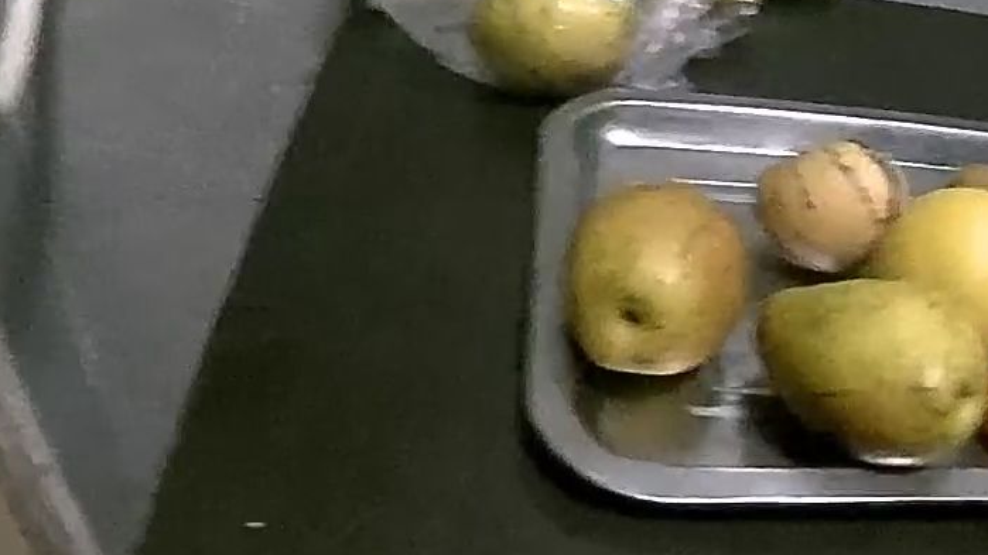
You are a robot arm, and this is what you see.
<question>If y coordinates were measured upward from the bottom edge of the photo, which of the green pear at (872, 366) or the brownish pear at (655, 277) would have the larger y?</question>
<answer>the brownish pear</answer>
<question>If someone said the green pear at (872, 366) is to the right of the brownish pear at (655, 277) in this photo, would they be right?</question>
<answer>yes</answer>
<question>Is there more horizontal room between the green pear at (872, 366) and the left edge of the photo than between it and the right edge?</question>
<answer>yes</answer>
